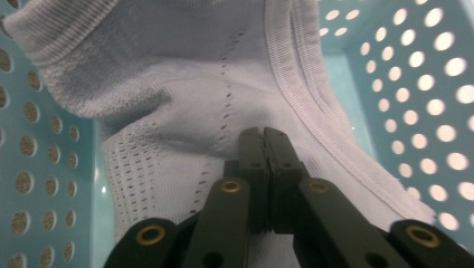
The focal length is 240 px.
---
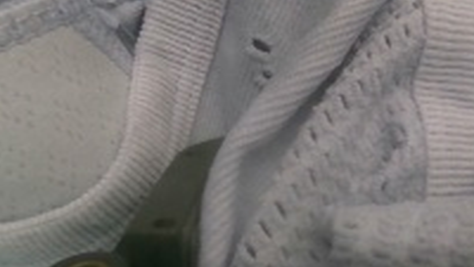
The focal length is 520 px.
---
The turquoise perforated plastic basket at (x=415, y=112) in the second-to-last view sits 14 cm from the camera.
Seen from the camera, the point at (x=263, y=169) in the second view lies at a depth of 8 cm.
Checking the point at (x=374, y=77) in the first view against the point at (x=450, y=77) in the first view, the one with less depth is the point at (x=450, y=77) in the first view.
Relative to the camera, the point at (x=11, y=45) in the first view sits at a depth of 8 cm.
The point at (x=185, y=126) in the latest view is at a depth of 10 cm.
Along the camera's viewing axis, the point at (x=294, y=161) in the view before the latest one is 8 cm out.
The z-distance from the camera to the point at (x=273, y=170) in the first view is 8 cm.
